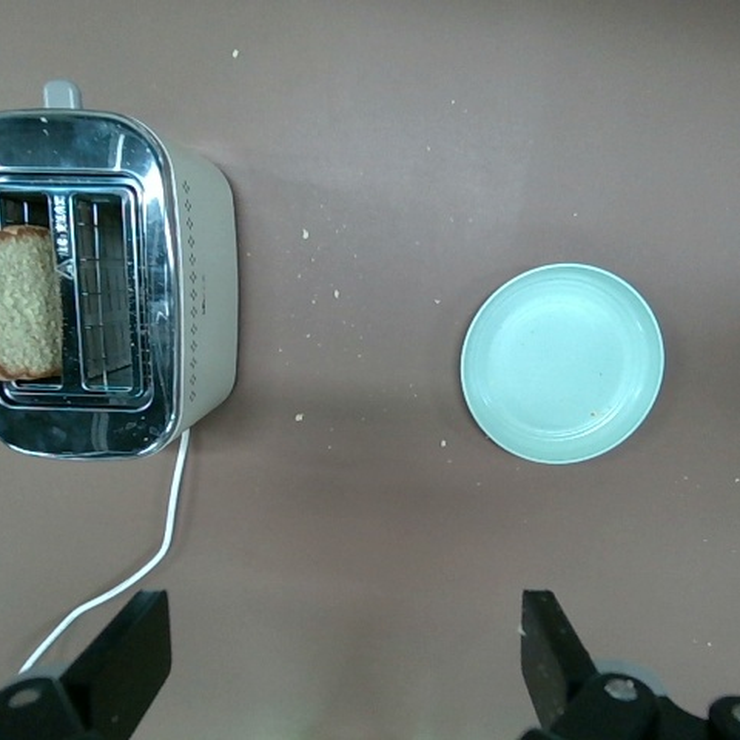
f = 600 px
<question>In tool terms, how much left/right and up/down until the tool tip points at the toaster @ (136, 208)?
A: left 6.3 inches and down 6.1 inches B: right 6.3 inches and down 6.1 inches C: left 6.3 inches and up 6.1 inches D: right 6.3 inches and up 6.1 inches</question>
<answer>C</answer>
<question>Estimate the sideways and vertical offset of the bread slice @ (8, 301) from the gripper's line of sight.
A: right 9.4 inches and up 3.6 inches B: left 9.4 inches and down 3.6 inches C: left 9.4 inches and up 3.6 inches D: right 9.4 inches and down 3.6 inches</question>
<answer>C</answer>
<question>How far ahead along the tool axis is the toaster @ (136, 208) from the TCP?
A: 10.0 inches B: 5.5 inches</question>
<answer>A</answer>
